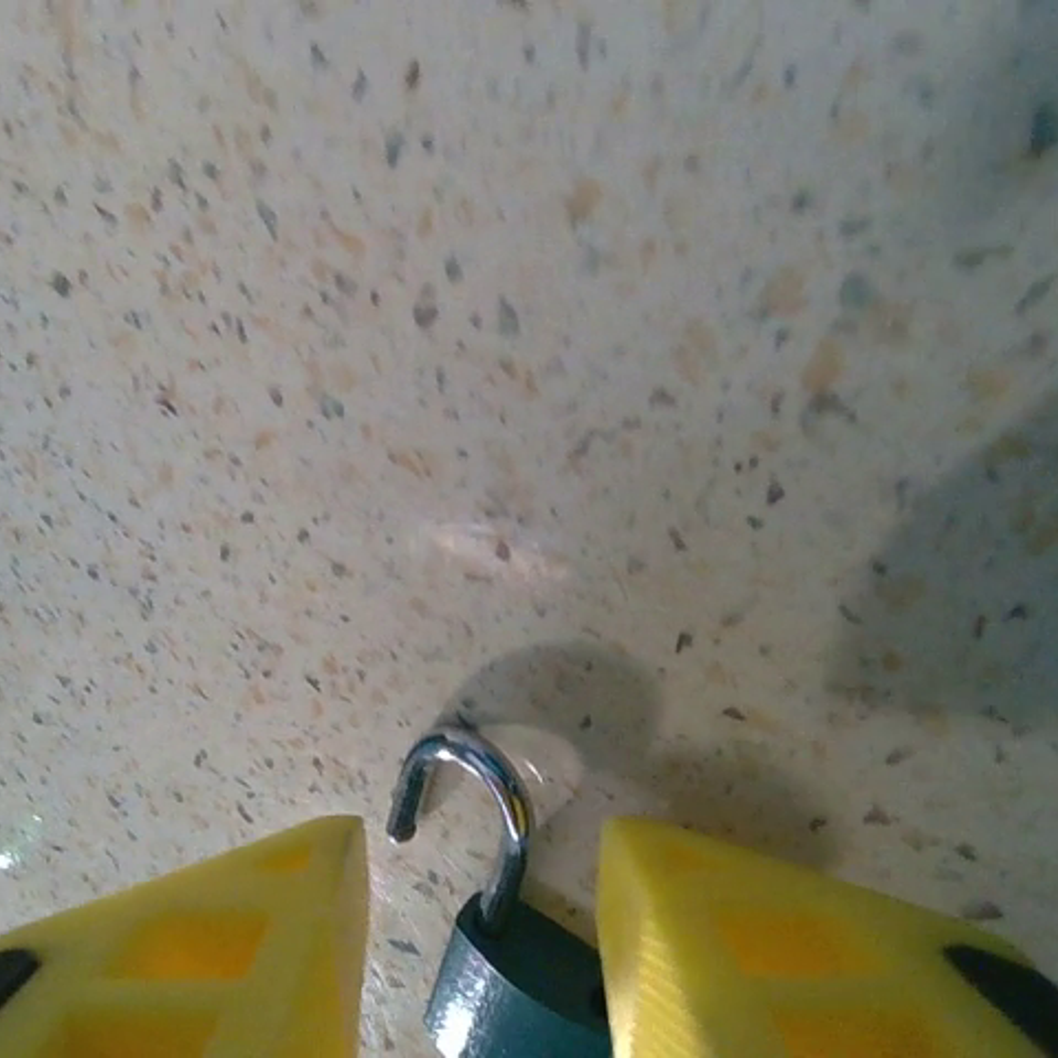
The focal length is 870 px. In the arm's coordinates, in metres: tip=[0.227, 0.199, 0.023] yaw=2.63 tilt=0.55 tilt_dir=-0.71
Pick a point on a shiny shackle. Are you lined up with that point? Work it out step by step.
Shiny shackle: at (490, 801)
Going straight down, the gripper lands at: (549, 781)
Offset right in the picture ≈ -0.008 m
Offset up in the picture ≈ -0.006 m
Picture right, in the arm's axes = (cos(yaw), sin(yaw)) = (cos(2.63), sin(2.63)) = (-0.872, 0.490)
Picture up, in the arm's axes = (-sin(yaw), cos(yaw)) = (-0.490, -0.872)
Move = offset right × picture right + offset up × picture up = -0.008 × (-0.872, 0.490) + (-0.006) × (-0.490, -0.872) = (0.010, 0.001) m
Goal = tip + move = (0.227, 0.199) + (0.010, 0.001) = (0.237, 0.200) m
Length of the move = √(0.010² + 0.001²) = 0.010 m
Lined up (within 0.02 m)? 0.010 < 0.02, so yes
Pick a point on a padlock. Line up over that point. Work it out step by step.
Padlock: at (516, 984)
Going straight down, the gripper lands at: (549, 781)
Offset right in the picture ≈ 0.000 m
Offset up in the picture ≈ -0.025 m
Picture right, in the arm's axes = (cos(yaw), sin(yaw)) = (cos(2.63), sin(2.63)) = (-0.872, 0.490)
Picture up, in the arm's axes = (-sin(yaw), cos(yaw)) = (-0.490, -0.872)
Move = offset right × picture right + offset up × picture up = 0.000 × (-0.872, 0.490) + (-0.025) × (-0.490, -0.872) = (0.012, 0.022) m
Goal = tip + move = (0.227, 0.199) + (0.012, 0.022) = (0.239, 0.221) m
Length of the move = √(0.012² + 0.022²) = 0.025 m
Lined up already (within 0.02 m)? 0.025 ≥ 0.02, so no
